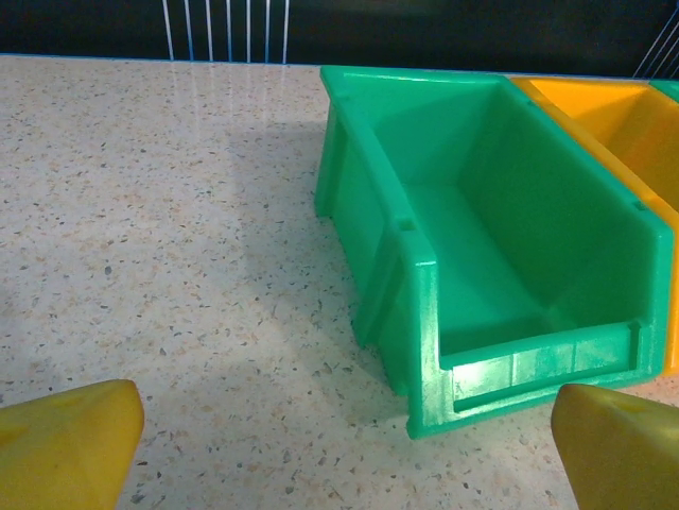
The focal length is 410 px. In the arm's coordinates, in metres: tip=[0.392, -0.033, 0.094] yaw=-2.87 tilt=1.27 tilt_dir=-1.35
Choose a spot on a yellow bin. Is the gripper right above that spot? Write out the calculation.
Yellow bin: pixel (623, 121)
Where the gripper would land: (307, 506)
Offset right in the picture ≈ 0.205 m
Offset up in the picture ≈ 0.238 m
Picture right, in the arm's axes = (cos(yaw), sin(yaw)) = (cos(-2.87), sin(-2.87)) = (-0.963, -0.268)
Picture up, in the arm's axes = (-sin(yaw), cos(yaw)) = (0.268, -0.963)
Move = offset right × picture right + offset up × picture up = 0.205 × (-0.963, -0.268) + 0.238 × (0.268, -0.963) = (-0.134, -0.284) m
Target = tip + move = (0.392, -0.033) + (-0.134, -0.284) = (0.258, -0.317) m
Distance to move = √((-0.134)² + (-0.284)²) = 0.314 m
Lined up (within 0.02 m)? 0.314 ≥ 0.02, so no
